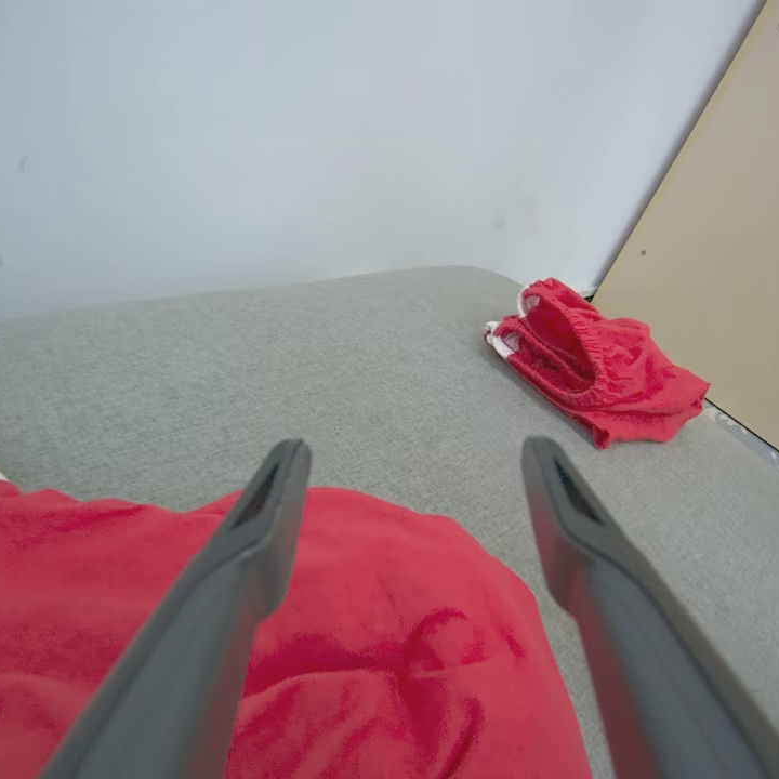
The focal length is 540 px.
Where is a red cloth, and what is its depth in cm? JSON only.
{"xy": [589, 358], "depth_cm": 35.9}
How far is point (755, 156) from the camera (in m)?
1.042
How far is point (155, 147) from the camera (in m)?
0.510
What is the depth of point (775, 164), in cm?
101.8
